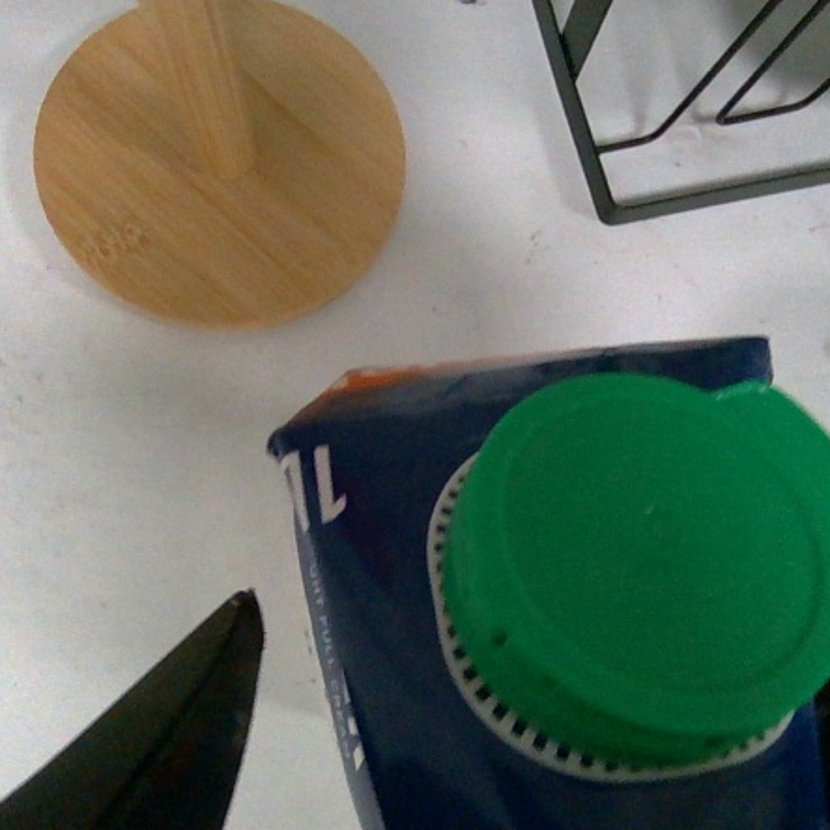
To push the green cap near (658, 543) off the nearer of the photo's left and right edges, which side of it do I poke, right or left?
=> Left
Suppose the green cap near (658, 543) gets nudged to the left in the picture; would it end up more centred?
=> Yes
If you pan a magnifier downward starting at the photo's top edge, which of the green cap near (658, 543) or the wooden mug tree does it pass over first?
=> The wooden mug tree
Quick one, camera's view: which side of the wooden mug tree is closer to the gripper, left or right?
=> Right
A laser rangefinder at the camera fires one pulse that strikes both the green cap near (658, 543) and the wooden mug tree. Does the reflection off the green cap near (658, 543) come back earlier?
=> Yes
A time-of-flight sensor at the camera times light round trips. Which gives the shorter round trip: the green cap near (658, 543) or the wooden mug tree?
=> The green cap
